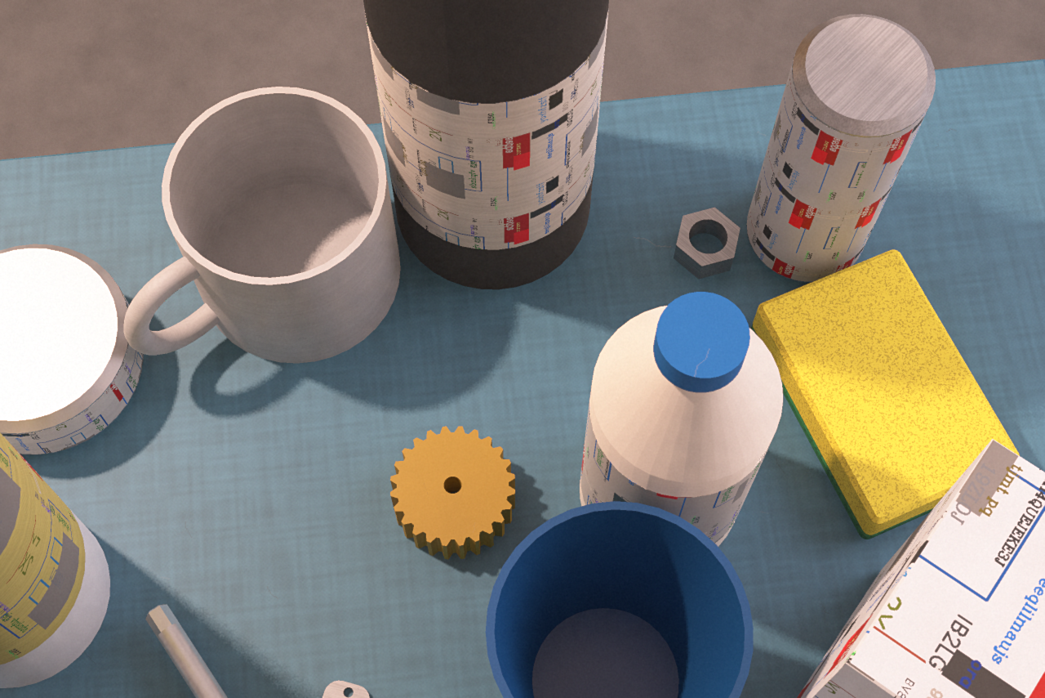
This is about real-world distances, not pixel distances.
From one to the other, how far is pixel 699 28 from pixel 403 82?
1040mm

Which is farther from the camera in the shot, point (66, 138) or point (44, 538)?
point (66, 138)

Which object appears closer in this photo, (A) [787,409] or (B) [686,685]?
(B) [686,685]

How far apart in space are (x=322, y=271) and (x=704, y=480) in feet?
0.566

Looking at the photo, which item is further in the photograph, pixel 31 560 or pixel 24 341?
pixel 24 341

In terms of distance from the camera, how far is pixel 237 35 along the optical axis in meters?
1.541

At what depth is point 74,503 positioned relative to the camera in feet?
2.134

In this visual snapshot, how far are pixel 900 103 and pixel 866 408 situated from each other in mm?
133

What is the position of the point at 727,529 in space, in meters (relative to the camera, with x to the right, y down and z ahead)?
(0.082, 0.072, 0.623)

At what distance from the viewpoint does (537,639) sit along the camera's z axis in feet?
2.018

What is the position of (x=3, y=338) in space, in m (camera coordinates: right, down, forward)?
(-0.213, -0.004, 0.641)

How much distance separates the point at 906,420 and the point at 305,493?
9.83 inches

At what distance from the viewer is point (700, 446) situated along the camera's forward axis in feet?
1.718

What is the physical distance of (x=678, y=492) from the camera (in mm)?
544

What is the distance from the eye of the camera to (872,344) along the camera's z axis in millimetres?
651

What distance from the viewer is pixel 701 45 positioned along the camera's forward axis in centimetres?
153.8

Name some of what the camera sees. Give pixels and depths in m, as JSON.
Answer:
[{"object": "nut", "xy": [711, 226], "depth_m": 0.693}, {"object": "can", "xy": [838, 144], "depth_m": 0.578}]

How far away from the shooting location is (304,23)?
1547 mm
